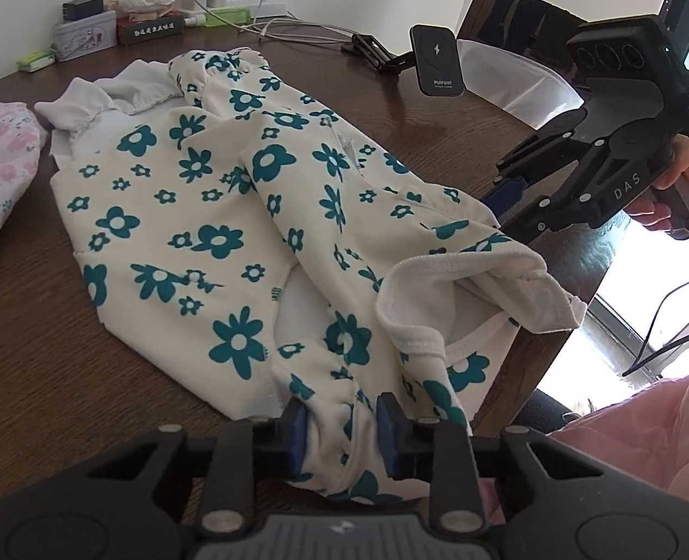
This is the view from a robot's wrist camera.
The difference in camera distance, the chair @ (514, 21) minus the brown wooden table @ (17, 376), is 0.61m.
The straight-line distance between the brown wooden table @ (17, 376) and the chair @ (514, 21) is 1.07m.
The z-distance from the camera to pixel (241, 95) is 0.32m.
Straight-line distance, the phone stand @ (437, 62) to pixel (241, 95): 0.23m.
The Euclidean distance from pixel (143, 428) to pixel (675, 287) measures 1.57m.
The estimated distance from pixel (159, 93) to pixel (300, 306) is 0.29m.
Comparing how far the phone stand @ (437, 62) and pixel (143, 428) are from the camera, the farther is the phone stand @ (437, 62).
The range from the camera to pixel (300, 306) is 0.21m.
